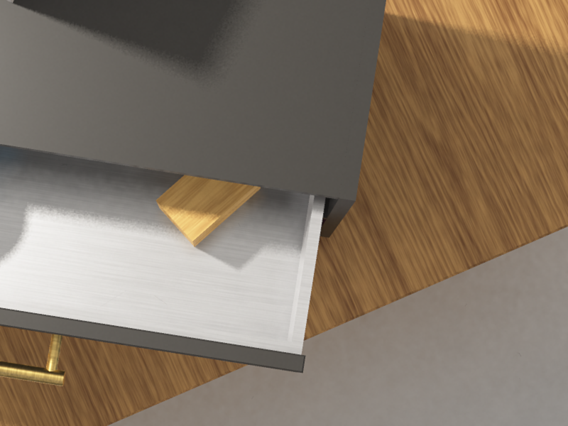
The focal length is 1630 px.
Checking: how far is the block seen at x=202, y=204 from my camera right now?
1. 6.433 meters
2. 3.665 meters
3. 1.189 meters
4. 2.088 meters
3
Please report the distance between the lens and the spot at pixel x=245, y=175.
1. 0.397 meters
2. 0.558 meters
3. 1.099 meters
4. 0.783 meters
3
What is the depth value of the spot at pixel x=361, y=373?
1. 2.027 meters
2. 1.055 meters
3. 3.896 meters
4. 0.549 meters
1
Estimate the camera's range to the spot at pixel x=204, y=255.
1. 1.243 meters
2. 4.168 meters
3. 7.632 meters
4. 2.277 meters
1
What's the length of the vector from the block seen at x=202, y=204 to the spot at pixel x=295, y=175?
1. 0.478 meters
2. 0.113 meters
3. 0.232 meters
2
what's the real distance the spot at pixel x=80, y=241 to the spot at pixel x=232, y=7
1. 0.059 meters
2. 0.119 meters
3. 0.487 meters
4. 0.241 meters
4
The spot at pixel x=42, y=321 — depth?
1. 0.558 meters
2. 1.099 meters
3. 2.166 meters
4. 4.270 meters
2
